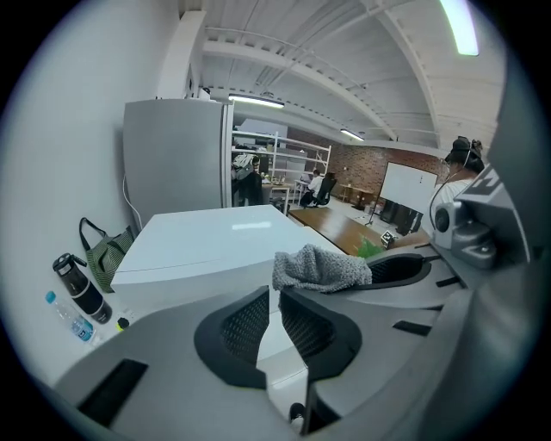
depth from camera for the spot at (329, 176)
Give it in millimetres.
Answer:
approx. 2800 mm
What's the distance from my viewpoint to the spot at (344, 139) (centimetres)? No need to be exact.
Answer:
approx. 399 cm
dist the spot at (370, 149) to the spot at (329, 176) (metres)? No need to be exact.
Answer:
approx. 2.54 m
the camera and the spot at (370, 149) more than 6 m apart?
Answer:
no
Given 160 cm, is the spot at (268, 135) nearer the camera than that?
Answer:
no
